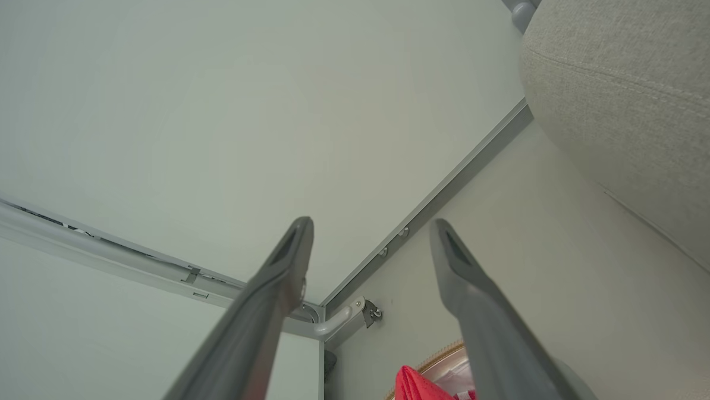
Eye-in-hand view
Prompt: Camera distance of pixel (201,187)?
Response: 70 cm.

Prompt: Could you tell me how far apart pixel (327,93) and pixel (74,327) really are?
Response: 68 cm.

Prompt: I want to know how far pixel (62,28) is from the camera.
Response: 48 cm.

Prompt: Tell me the distance from the camera to pixel (558,260).
Response: 49 cm.

Prompt: Next, the distance between pixel (62,28) and pixel (201,187).
Response: 37 cm.

